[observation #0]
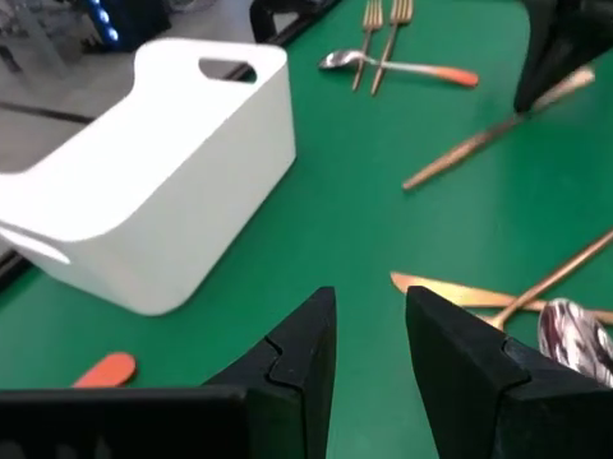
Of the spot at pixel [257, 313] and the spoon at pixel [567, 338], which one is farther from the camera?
spot at pixel [257, 313]
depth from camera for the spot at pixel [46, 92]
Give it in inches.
112.0
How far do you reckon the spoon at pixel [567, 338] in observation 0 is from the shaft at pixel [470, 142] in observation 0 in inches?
7.1
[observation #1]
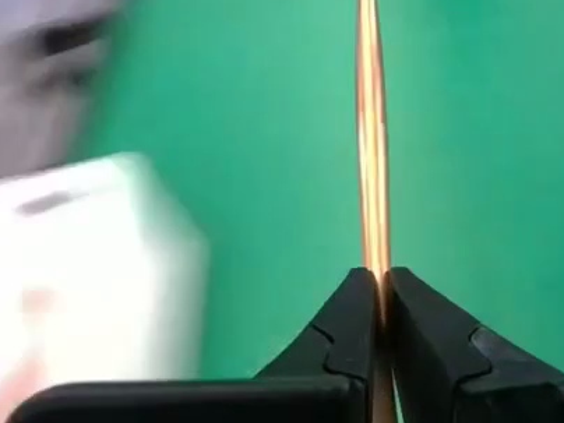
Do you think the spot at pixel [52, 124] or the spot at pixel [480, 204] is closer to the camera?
spot at pixel [480, 204]
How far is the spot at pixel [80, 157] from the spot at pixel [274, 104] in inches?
6.8
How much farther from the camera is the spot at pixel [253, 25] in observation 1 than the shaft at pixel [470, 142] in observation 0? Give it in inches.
4.1
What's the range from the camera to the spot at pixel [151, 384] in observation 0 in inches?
9.0
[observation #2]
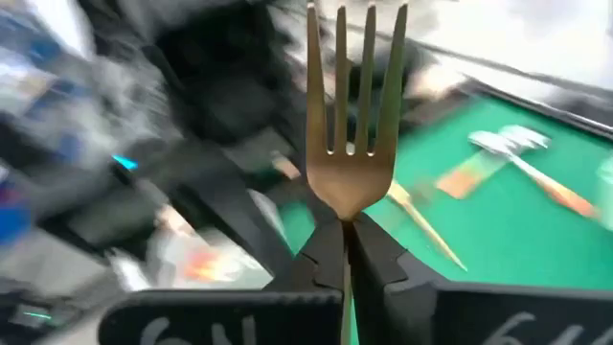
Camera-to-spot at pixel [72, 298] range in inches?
23.7
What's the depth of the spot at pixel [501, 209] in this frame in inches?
17.7
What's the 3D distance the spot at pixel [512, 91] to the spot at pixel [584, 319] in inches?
28.0
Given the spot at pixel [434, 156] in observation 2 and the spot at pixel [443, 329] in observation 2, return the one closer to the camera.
spot at pixel [443, 329] in observation 2
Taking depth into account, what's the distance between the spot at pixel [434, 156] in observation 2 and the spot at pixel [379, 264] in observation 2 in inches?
21.8
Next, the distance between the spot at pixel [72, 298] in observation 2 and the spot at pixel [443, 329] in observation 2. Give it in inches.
30.6
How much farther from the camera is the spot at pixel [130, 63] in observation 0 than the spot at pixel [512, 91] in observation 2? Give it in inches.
90.8
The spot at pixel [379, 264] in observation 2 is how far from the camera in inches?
2.7
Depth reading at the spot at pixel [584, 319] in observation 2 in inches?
1.3
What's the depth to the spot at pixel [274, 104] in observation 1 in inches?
14.2
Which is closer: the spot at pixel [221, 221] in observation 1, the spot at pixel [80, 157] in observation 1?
spot at pixel [221, 221] in observation 1
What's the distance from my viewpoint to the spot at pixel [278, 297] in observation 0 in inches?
9.9
